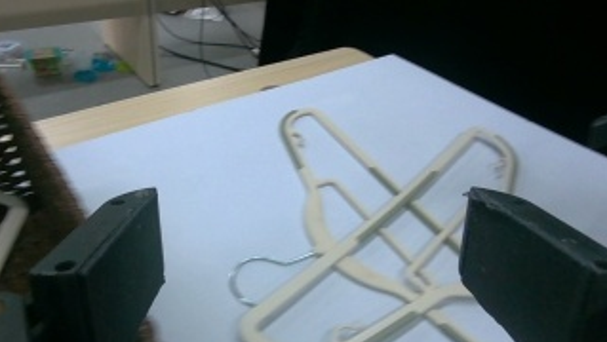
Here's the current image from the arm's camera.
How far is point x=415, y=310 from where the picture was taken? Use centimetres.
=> Point x=415, y=310 is at a depth of 32.0 cm.
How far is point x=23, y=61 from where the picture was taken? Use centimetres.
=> Point x=23, y=61 is at a depth of 181.9 cm.
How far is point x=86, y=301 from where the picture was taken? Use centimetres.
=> Point x=86, y=301 is at a depth of 6.3 cm.
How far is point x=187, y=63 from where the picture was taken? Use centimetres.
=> Point x=187, y=63 is at a depth of 198.9 cm.
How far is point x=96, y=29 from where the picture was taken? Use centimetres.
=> Point x=96, y=29 is at a depth of 209.5 cm.
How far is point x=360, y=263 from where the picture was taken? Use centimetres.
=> Point x=360, y=263 is at a depth of 35.5 cm.
